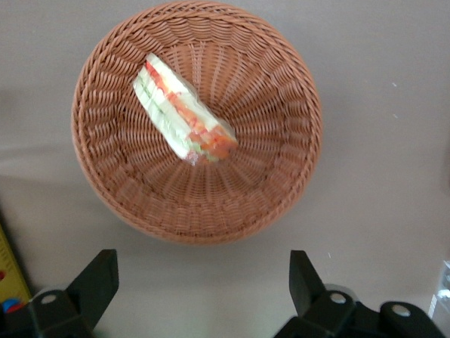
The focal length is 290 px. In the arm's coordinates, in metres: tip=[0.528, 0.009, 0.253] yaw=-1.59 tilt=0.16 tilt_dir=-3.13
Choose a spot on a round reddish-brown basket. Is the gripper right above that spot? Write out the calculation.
Round reddish-brown basket: at (286, 193)
Where the gripper would land: (216, 139)
Gap right in the picture ≈ 0.088 m
Gap up in the picture ≈ -0.057 m
Picture right, in the arm's axes = (cos(yaw), sin(yaw)) = (cos(-1.59), sin(-1.59)) = (-0.019, -1.000)
Picture up, in the arm's axes = (-sin(yaw), cos(yaw)) = (1.000, -0.019)
Move = gap right * picture right + gap up * picture up = 0.088 * (-0.019, -1.000) + (-0.057) * (1.000, -0.019) = (-0.059, -0.087) m
New position = tip + move = (0.528, 0.009) + (-0.059, -0.087) = (0.469, -0.078) m
Distance to move = sqrt((-0.059)^2 + (-0.087)^2) = 0.105 m
Lined up (within 0.02 m)? 0.105 >= 0.02, so no
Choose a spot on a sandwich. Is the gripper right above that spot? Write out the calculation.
Sandwich: at (183, 110)
Where the gripper would land: (216, 139)
Gap right in the picture ≈ -0.028 m
Gap up in the picture ≈ 0.056 m
Picture right, in the arm's axes = (cos(yaw), sin(yaw)) = (cos(-1.59), sin(-1.59)) = (-0.019, -1.000)
Picture up, in the arm's axes = (-sin(yaw), cos(yaw)) = (1.000, -0.019)
Move = gap right * picture right + gap up * picture up = -0.028 * (-0.019, -1.000) + 0.056 * (1.000, -0.019) = (0.057, 0.027) m
New position = tip + move = (0.528, 0.009) + (0.057, 0.027) = (0.585, 0.036) m
Distance to move = sqrt(0.057^2 + 0.027^2) = 0.063 m
Lined up (within 0.02 m)? 0.063 >= 0.02, so no
